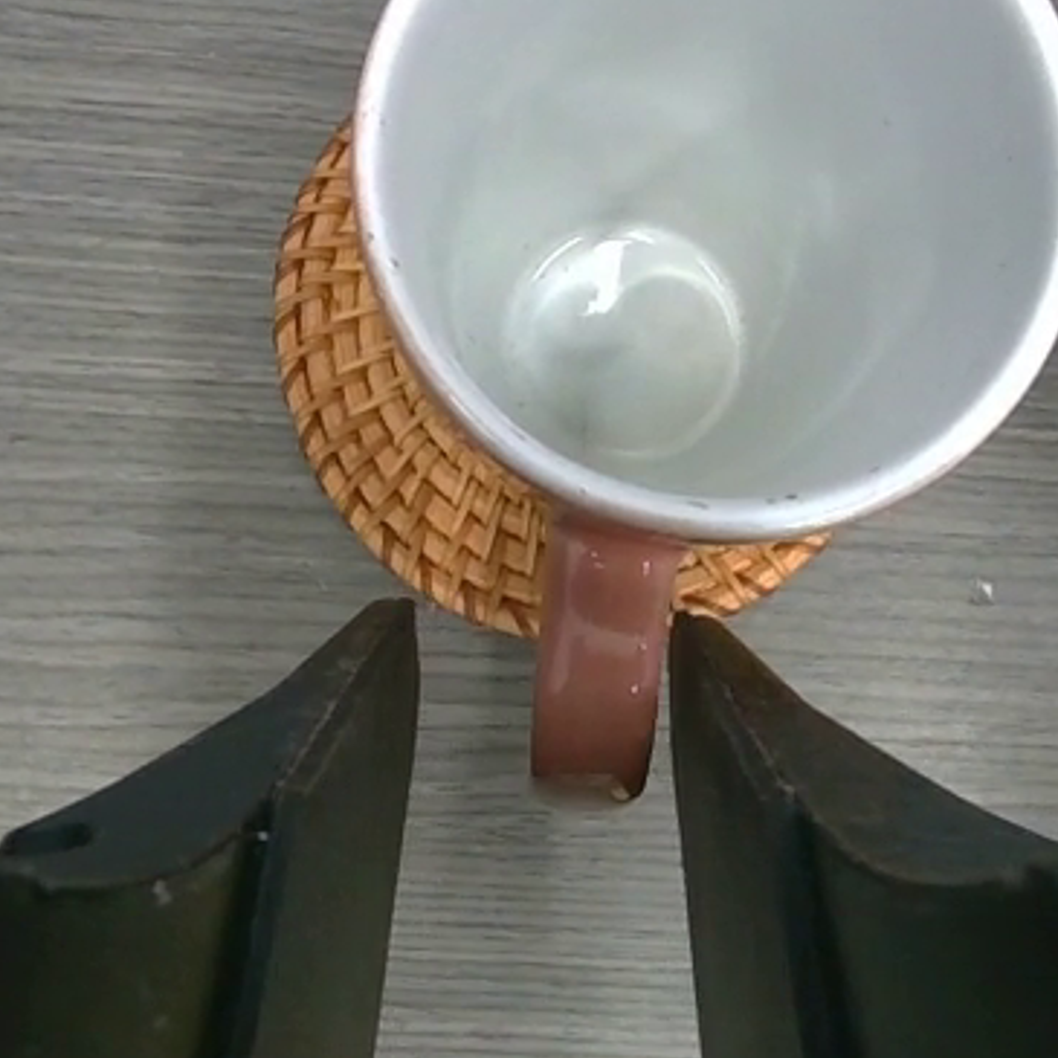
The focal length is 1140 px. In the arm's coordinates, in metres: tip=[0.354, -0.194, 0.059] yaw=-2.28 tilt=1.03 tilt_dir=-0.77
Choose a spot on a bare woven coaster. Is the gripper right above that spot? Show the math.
Bare woven coaster: pixel (453, 526)
Going straight down, the gripper lands at: (537, 631)
Offset right in the image ≈ -0.011 m
Offset up in the image ≈ 0.018 m
Image right, in the arm's axes = (cos(yaw), sin(yaw)) = (cos(-2.28), sin(-2.28)) = (-0.651, -0.759)
Image up, in the arm's axes = (-sin(yaw), cos(yaw)) = (0.759, -0.651)
Move = offset right × image right + offset up × image up = -0.011 × (-0.651, -0.759) + 0.018 × (0.759, -0.651) = (0.021, -0.003) m
New position = tip + move = (0.354, -0.194) + (0.021, -0.003) = (0.375, -0.197) m
Length of the move = √(0.021² + (-0.003)²) = 0.021 m
Lined up (within 0.02 m)? 0.021 ≥ 0.02, so no
